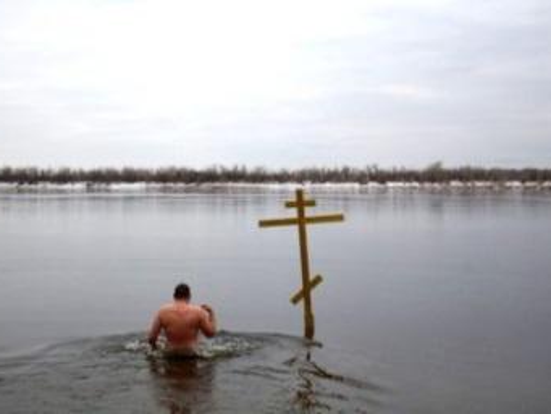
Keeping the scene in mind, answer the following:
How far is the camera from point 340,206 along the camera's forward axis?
186 feet

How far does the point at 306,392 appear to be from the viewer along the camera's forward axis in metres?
11.0

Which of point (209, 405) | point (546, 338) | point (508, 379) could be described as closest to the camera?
point (209, 405)

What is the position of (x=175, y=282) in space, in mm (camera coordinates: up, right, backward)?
(-1819, -2426, -21070)

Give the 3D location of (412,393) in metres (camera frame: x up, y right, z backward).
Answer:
(-2.36, 1.73, -11.15)

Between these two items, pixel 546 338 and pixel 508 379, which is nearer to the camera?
pixel 508 379

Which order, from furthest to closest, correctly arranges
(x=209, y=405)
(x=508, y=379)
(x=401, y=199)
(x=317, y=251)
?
1. (x=401, y=199)
2. (x=317, y=251)
3. (x=508, y=379)
4. (x=209, y=405)

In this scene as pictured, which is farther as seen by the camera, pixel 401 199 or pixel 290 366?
pixel 401 199

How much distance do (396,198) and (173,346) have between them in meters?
61.5

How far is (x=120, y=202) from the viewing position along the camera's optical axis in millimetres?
61517

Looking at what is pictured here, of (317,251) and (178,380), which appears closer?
(178,380)

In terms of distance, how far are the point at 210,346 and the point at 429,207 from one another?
43689 mm

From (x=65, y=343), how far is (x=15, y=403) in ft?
12.7

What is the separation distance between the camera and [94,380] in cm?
1121

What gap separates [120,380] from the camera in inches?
442

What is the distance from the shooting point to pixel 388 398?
1086 cm

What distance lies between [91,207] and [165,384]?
4387cm

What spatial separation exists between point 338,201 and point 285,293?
46299 millimetres

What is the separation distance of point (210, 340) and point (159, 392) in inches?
137

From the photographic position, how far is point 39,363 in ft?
40.5

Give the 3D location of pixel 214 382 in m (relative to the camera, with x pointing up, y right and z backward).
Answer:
(-2.27, -0.80, -11.30)

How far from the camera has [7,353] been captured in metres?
13.0

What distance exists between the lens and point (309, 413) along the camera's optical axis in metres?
9.93
